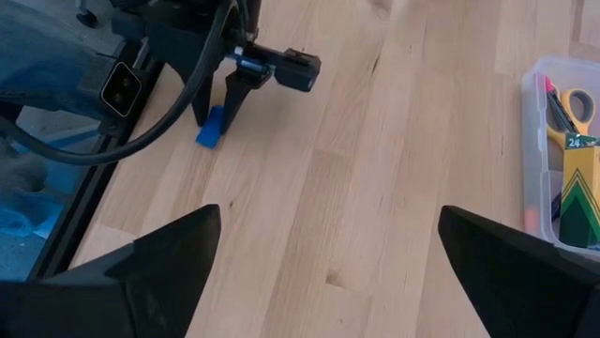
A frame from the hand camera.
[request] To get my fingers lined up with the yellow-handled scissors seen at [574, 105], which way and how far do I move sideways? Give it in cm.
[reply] Right: 32 centimetres
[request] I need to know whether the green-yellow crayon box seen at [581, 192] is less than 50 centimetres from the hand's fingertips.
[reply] Yes
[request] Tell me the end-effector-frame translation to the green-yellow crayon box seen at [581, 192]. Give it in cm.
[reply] Right: 26 centimetres, down: 7 centimetres, forward: 17 centimetres
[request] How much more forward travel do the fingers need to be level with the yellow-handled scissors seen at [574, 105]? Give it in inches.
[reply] Roughly 11 inches
